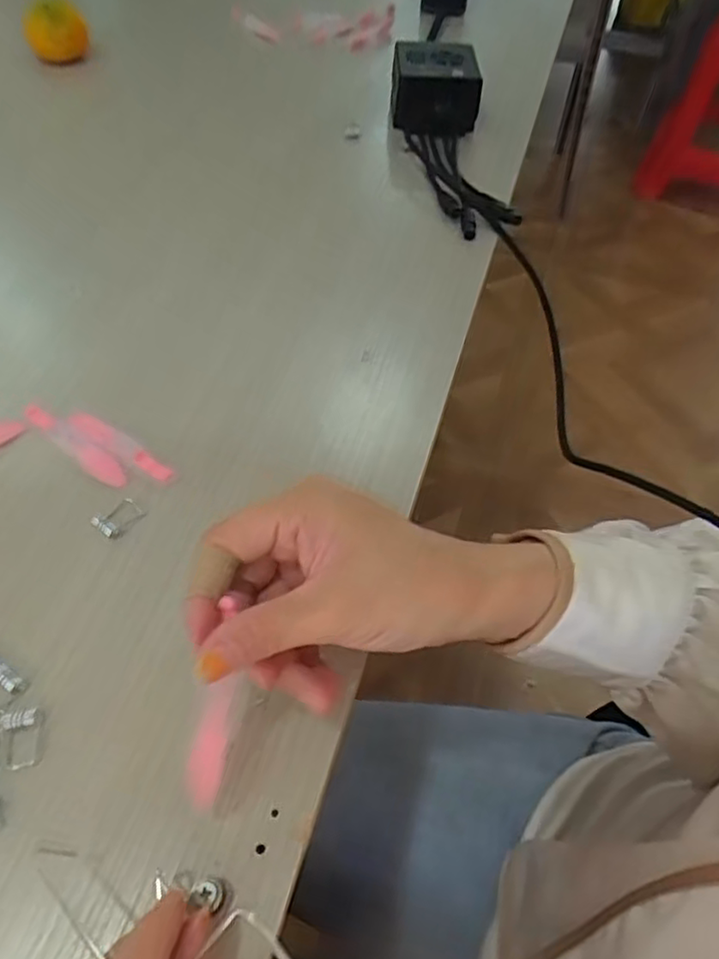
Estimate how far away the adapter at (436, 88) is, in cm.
63.3
